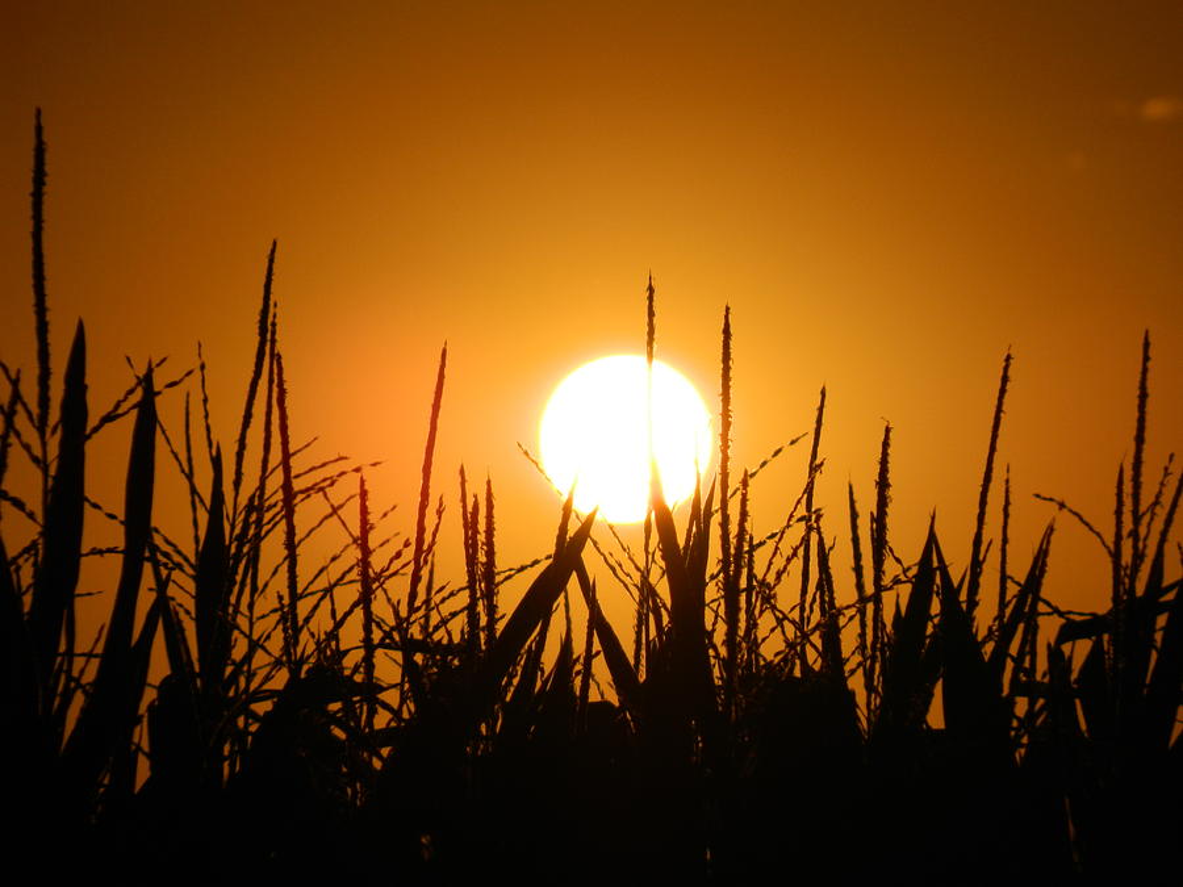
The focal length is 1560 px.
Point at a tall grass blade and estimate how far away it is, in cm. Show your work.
Location: (120, 627)
Edges: (84, 808), (151, 371)
Apparent size = sqrt((151 - 84)^2 + (808 - 371)^2) = 442 px
True size ≈ 50.0 cm
Distance from the camera = focal length * true size / apparent size = 1560 * 50.0 / 442 = 176.5 cm
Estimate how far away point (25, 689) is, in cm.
163.0
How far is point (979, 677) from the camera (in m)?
2.030
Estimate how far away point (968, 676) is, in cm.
203.5
